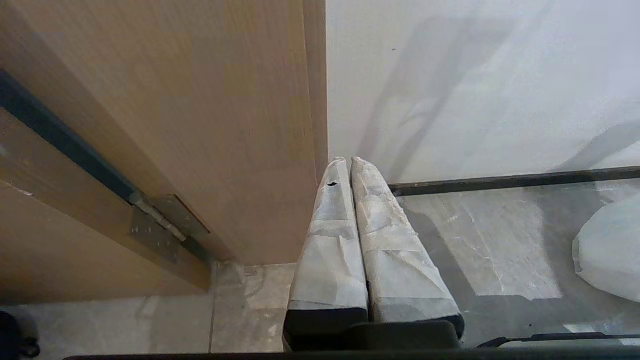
shallower of pixel <193, 248> and pixel <424, 194>:
pixel <193, 248>
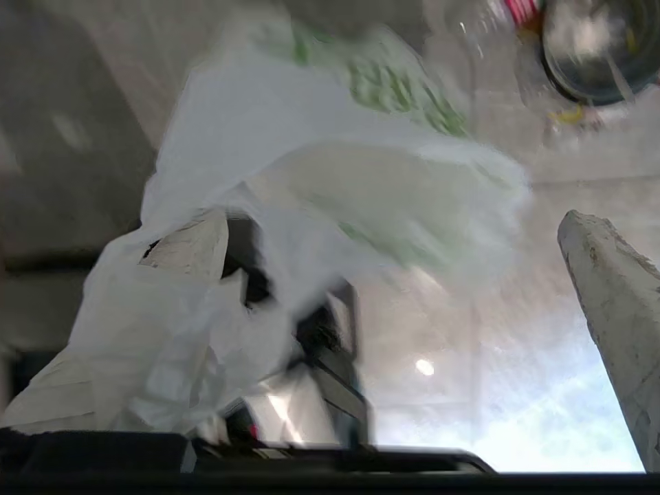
shallower of pixel <353, 35> and pixel <40, 221>:
pixel <353, 35>
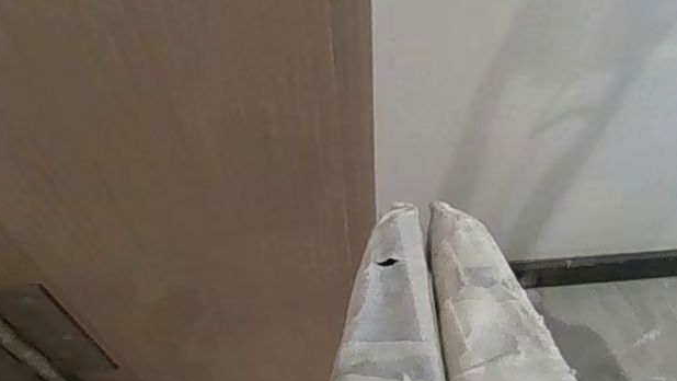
shallower of pixel <664, 0> and pixel <357, 105>:
pixel <357, 105>
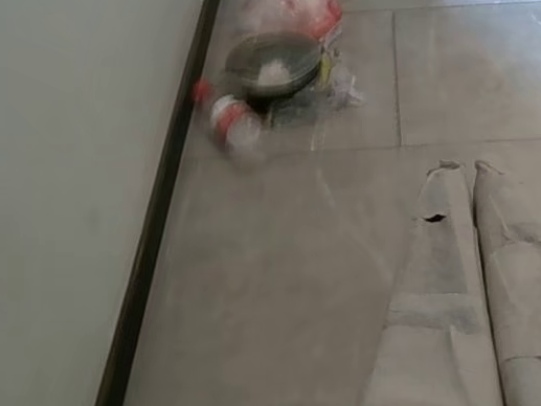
shallower of pixel <302, 357> and pixel <340, 154>:
pixel <302, 357>
